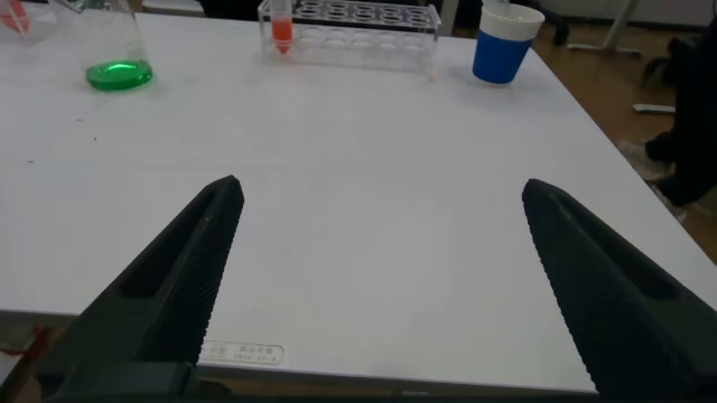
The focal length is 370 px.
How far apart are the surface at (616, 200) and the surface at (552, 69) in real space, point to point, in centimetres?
approx. 247.8 cm
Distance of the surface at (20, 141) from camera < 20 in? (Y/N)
Y
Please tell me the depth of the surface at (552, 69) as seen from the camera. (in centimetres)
approx. 239.9 cm
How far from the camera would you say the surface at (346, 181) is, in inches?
approx. 13.4 in
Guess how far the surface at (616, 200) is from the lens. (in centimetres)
approx. 34.6 cm
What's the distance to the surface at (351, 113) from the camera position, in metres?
approx. 0.428 m
